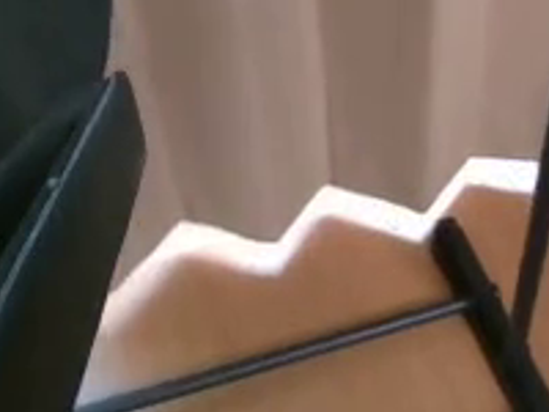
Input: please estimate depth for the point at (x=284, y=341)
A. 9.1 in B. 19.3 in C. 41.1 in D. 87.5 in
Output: C
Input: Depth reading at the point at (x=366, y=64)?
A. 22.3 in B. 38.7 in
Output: B
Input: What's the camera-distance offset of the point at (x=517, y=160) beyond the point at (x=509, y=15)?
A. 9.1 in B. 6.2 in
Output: B
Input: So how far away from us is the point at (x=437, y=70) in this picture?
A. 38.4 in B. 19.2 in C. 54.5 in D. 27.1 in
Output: A
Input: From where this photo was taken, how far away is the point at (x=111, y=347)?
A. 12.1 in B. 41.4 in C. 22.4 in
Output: B
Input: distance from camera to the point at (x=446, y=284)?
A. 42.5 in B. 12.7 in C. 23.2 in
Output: A
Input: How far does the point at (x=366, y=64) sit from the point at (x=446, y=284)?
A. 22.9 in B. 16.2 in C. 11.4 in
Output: C
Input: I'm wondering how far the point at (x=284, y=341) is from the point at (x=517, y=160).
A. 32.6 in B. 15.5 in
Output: B
